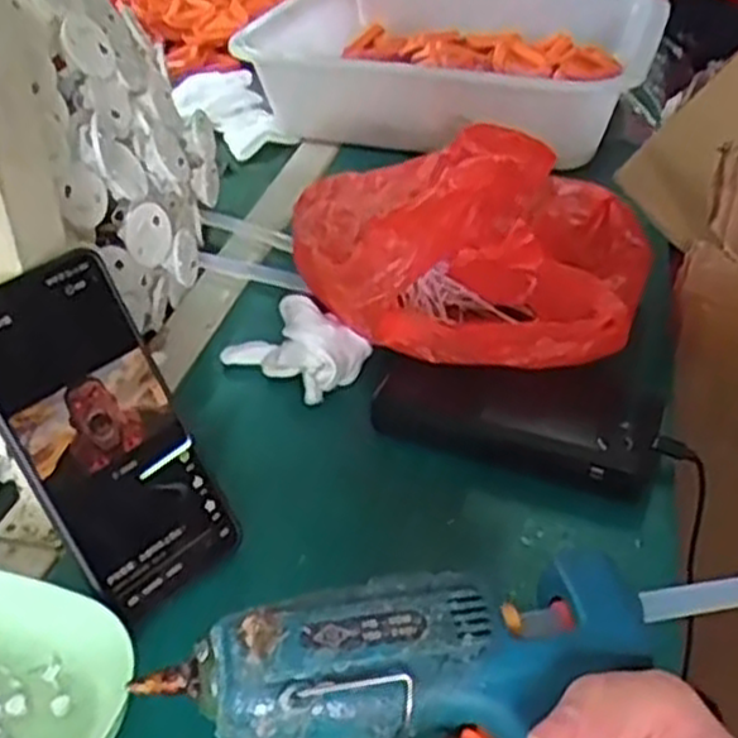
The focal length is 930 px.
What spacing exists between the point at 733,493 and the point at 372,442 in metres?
0.251

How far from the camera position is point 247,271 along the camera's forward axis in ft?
2.313

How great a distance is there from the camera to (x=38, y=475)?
16.04 inches

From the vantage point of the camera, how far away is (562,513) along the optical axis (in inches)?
19.35

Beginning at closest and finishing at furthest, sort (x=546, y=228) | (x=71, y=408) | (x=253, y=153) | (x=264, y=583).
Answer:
1. (x=71, y=408)
2. (x=264, y=583)
3. (x=546, y=228)
4. (x=253, y=153)

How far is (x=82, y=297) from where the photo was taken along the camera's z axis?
0.430 m

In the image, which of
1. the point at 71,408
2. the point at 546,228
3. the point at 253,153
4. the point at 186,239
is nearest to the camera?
the point at 71,408

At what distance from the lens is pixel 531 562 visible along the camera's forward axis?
46.3 cm

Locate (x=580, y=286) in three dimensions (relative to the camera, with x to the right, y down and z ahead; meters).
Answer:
(0.135, -0.053, 0.588)

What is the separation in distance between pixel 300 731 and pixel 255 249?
506 mm

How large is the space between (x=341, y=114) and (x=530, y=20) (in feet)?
1.036

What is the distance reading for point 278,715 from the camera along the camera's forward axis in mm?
291

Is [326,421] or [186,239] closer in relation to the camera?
[326,421]

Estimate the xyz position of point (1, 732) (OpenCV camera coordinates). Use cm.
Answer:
(-15.3, 15.1, 38.6)

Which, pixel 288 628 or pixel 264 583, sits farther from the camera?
pixel 264 583

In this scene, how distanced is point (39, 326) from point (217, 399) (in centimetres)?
19.8

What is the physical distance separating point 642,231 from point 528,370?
0.615 feet

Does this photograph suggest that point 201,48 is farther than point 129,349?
Yes

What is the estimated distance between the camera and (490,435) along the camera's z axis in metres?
0.520

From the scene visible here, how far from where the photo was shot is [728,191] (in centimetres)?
52.9

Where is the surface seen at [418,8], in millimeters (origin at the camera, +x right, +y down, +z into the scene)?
(59, -424, 1090)

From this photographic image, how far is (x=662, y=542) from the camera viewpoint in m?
0.478

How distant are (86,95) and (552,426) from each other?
0.349m
